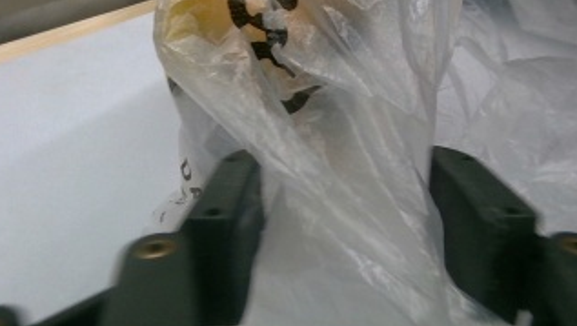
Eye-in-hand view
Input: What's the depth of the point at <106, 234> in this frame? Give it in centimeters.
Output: 22.5 cm
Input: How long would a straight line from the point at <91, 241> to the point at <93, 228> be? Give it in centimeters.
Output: 0.9 cm
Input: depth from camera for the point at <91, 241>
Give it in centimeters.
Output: 22.2 cm
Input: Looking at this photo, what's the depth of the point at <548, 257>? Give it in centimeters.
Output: 6.0 cm
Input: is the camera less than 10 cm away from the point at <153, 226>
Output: No
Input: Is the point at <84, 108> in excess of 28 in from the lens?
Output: No
